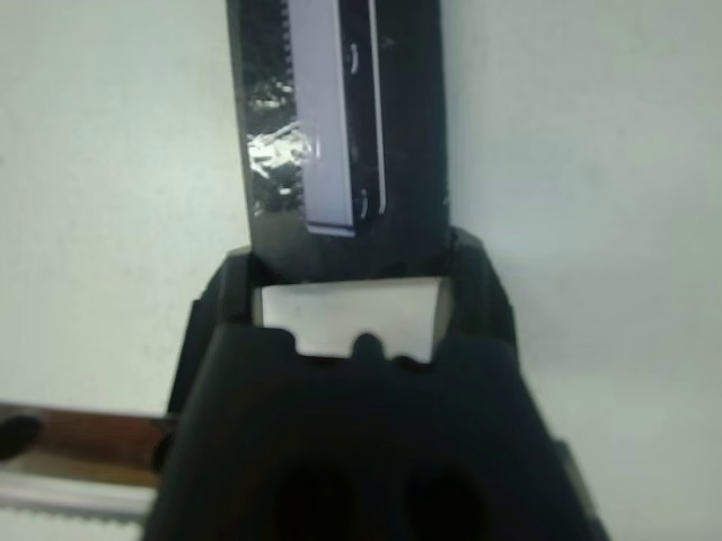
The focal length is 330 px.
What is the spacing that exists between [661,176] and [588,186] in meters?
0.02

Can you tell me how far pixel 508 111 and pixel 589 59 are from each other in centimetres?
2.9

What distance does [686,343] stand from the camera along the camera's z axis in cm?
11.0

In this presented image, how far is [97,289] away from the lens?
125 millimetres

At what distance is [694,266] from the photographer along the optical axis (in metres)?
0.11

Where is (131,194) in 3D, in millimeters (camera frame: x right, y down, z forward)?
(-74, -28, 118)

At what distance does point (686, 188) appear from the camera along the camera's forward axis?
10.5cm

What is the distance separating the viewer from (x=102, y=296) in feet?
0.41

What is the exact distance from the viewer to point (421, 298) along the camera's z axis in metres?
0.12

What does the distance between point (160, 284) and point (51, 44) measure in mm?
93

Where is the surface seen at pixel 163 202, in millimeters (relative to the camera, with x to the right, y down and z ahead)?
(-63, -25, 118)

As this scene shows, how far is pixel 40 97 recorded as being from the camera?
11.6 cm

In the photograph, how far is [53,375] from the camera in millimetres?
131

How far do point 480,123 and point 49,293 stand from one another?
6.71 inches

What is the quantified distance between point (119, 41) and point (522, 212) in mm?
149

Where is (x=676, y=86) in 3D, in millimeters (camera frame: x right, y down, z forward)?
(108, -60, 102)

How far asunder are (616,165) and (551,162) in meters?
0.02

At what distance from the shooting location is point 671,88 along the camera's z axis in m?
0.10
